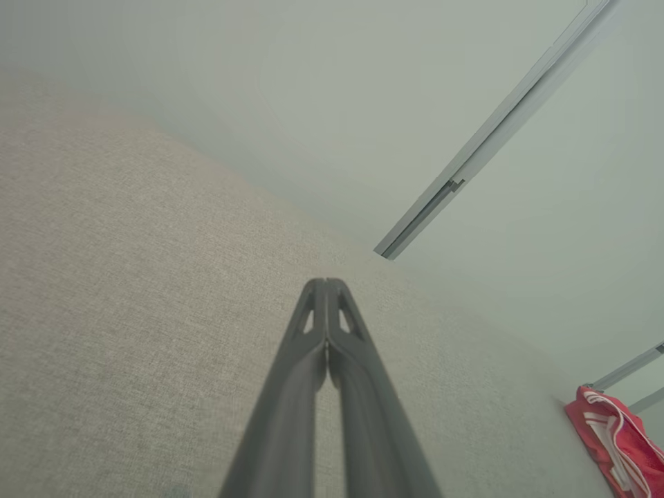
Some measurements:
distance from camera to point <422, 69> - 65.1 centimetres
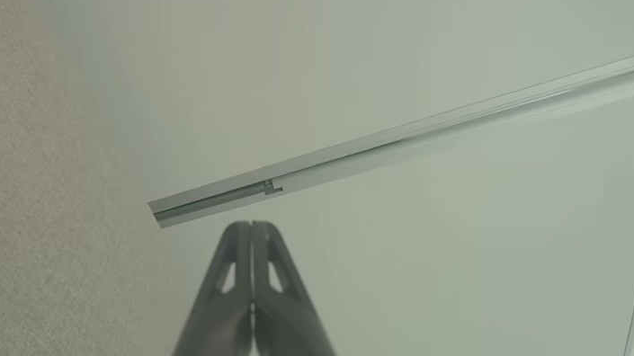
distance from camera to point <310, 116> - 72.5 centimetres
